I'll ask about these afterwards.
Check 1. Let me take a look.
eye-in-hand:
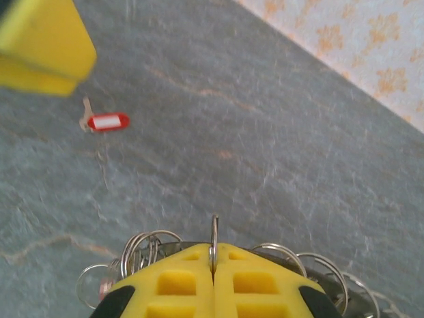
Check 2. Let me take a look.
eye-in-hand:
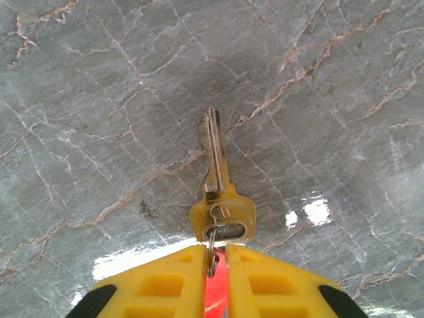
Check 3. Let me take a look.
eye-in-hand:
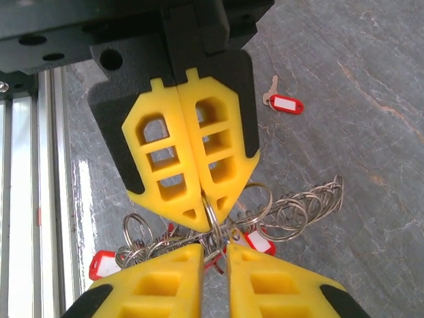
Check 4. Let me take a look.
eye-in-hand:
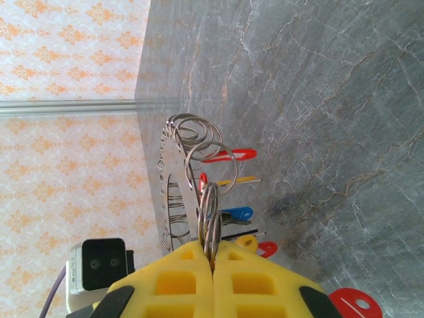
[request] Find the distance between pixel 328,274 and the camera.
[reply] Approximately 18.8 cm
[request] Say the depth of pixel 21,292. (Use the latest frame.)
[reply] Approximately 65.9 cm
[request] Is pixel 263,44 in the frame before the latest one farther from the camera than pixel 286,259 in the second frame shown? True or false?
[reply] True
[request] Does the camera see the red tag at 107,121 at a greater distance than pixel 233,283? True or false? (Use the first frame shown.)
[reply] True
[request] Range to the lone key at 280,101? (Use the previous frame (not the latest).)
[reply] Approximately 35.6 cm
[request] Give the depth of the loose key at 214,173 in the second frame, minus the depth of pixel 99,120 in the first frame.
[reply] -22.5 cm
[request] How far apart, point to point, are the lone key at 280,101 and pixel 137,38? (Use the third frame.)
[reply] Approximately 30.1 cm
